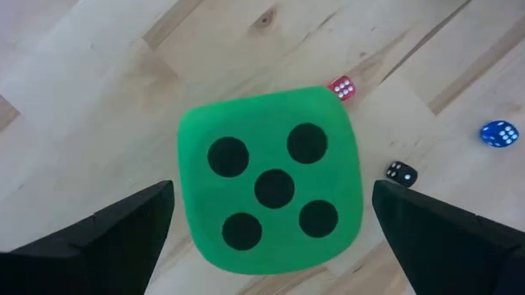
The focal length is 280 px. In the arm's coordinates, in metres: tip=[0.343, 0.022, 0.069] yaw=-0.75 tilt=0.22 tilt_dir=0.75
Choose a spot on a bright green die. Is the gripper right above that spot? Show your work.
Bright green die: at (269, 182)
Spot straight below the gripper: (274, 185)
Error right in the image ≈ -0.001 m
Error up in the image ≈ 0.001 m
Image right, in the arm's axes = (cos(yaw), sin(yaw)) = (cos(-0.75), sin(-0.75)) = (0.732, -0.682)
Image up, in the arm's axes = (-sin(yaw), cos(yaw)) = (0.682, 0.732)
Move = error right × image right + error up × image up = -0.001 × (0.732, -0.682) + 0.001 × (0.682, 0.732) = (0.000, 0.001) m
Target = tip + move = (0.343, 0.022) + (0.000, 0.001) = (0.343, 0.023) m
Length of the move = √(0.000² + 0.001²) = 0.001 m
Lined up (within 0.02 m)? 0.001 < 0.02, so yes
